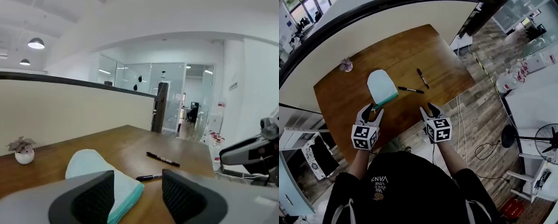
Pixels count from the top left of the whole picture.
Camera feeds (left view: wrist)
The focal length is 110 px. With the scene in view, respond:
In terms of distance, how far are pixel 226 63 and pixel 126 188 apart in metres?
3.579

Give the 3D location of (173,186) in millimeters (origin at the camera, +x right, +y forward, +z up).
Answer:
(27, 74, -59)

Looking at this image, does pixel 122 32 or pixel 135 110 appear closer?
pixel 135 110

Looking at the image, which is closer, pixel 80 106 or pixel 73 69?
pixel 80 106

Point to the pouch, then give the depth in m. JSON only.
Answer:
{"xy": [86, 165], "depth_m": 0.235}

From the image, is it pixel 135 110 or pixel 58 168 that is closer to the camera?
pixel 58 168

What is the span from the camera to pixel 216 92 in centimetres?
280.5

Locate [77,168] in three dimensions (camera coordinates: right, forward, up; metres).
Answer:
(-0.147, 0.220, -0.129)

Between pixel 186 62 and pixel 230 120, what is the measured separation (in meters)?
2.404

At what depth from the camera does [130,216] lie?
0.164 metres

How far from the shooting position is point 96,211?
0.199 feet

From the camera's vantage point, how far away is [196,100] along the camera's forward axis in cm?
372.4

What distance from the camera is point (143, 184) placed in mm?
240

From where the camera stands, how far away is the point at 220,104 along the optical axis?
2.255 m

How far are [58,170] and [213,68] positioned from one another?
3.965 meters

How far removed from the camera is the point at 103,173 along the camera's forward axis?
8.6 cm

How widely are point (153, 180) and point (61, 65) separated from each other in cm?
498.5

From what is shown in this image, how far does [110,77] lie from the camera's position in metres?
4.075
